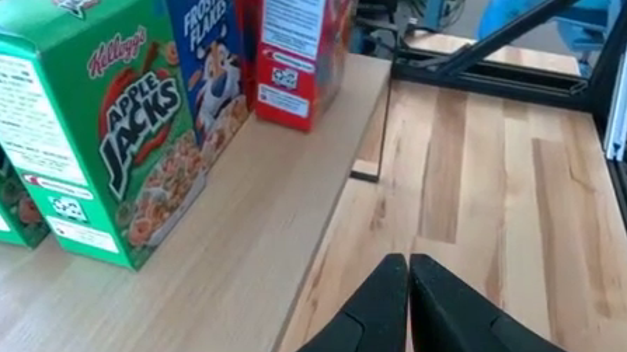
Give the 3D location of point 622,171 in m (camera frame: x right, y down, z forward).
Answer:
(0.384, -0.006, 0.522)

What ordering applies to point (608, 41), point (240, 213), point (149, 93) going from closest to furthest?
point (149, 93) → point (240, 213) → point (608, 41)

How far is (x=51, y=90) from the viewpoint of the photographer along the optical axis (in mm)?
173

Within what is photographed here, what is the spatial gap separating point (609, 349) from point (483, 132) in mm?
313

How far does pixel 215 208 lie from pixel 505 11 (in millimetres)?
2428

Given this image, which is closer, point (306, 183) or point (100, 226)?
point (100, 226)

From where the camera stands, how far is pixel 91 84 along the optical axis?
7.40 inches

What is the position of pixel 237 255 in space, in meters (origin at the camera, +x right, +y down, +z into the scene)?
(-0.040, 0.043, 0.248)

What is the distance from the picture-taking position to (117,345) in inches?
8.21

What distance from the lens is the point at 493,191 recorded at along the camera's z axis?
1.636ft

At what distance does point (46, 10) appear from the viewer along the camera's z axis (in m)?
0.180

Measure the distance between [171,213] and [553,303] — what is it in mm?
335

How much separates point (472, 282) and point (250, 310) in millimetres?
258

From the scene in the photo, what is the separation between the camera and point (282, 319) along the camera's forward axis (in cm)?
21.8

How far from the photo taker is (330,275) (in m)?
0.416

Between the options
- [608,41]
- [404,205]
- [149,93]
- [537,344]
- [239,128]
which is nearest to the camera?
[537,344]

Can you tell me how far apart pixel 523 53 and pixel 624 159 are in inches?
9.56

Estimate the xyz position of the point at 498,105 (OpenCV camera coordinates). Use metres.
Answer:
(0.268, -0.102, 0.635)

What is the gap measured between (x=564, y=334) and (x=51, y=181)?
0.386 metres

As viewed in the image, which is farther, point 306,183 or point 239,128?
point 239,128

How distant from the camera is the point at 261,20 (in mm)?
297

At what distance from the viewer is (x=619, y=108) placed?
1.791 feet

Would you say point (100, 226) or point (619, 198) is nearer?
point (100, 226)
